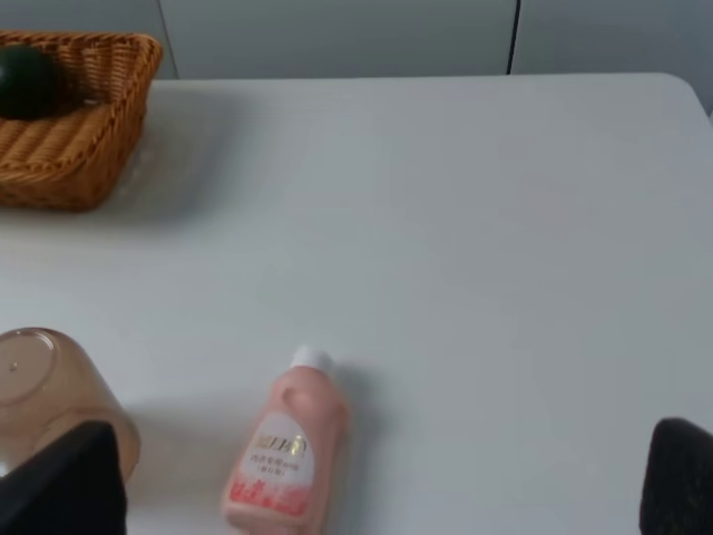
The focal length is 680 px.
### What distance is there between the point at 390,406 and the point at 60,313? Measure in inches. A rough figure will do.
9

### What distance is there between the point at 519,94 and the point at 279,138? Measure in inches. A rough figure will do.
9

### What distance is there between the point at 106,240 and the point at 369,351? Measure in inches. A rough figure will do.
9

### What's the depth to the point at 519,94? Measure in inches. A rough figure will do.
25

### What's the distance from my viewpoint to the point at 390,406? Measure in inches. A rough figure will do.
16

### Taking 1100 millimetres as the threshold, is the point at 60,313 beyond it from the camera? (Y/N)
N.

